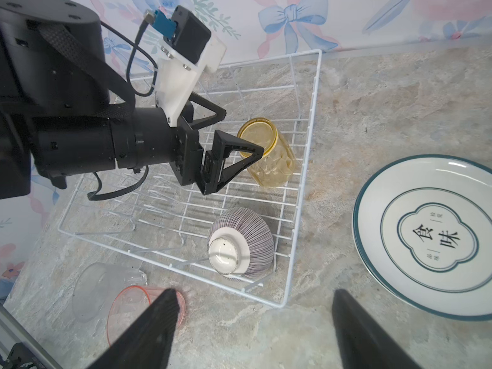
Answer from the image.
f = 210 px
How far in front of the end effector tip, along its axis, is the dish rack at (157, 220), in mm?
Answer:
About 319mm, forward only.
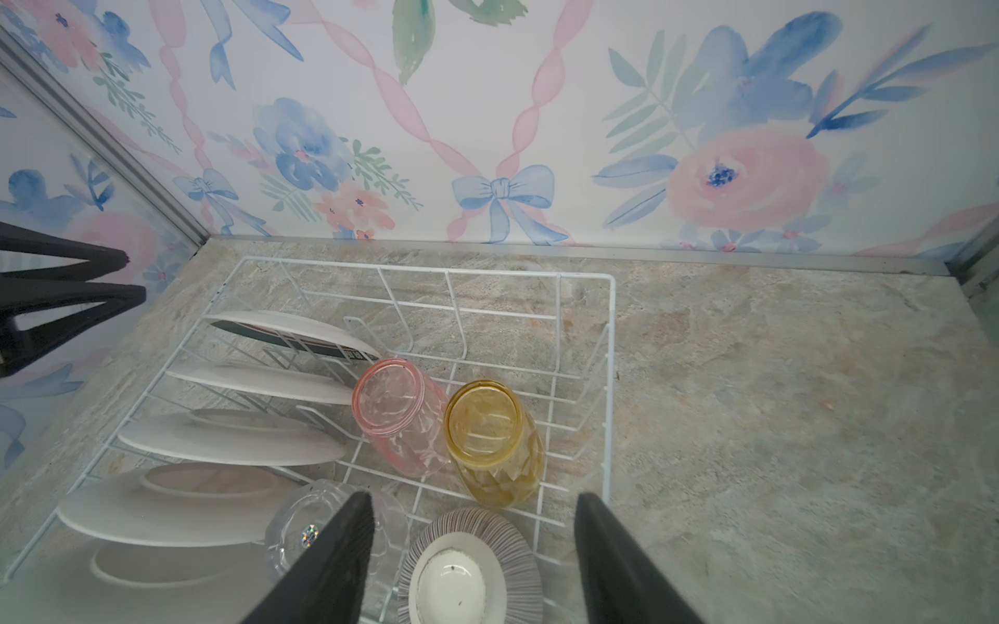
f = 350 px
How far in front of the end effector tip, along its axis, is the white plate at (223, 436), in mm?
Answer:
About 146mm, forward only.
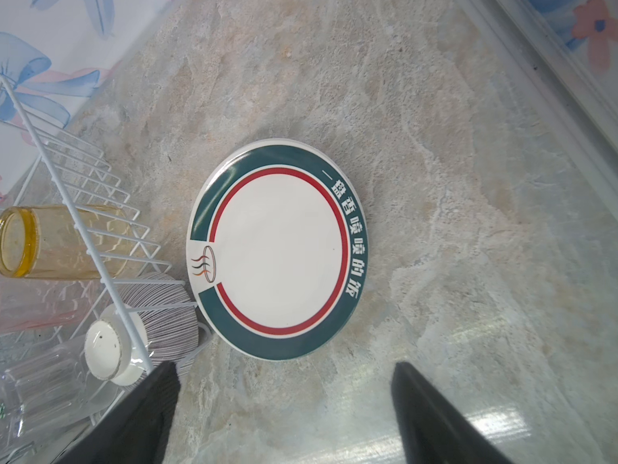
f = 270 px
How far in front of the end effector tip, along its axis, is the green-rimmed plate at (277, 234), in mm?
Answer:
About 157mm, forward only.
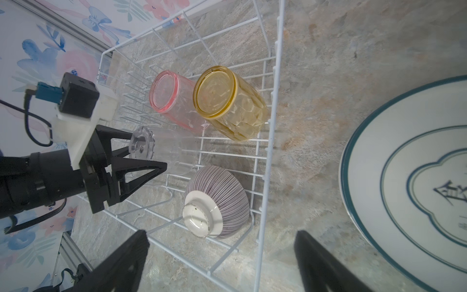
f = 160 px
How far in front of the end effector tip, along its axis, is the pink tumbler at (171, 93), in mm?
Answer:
About 192mm, forward only.
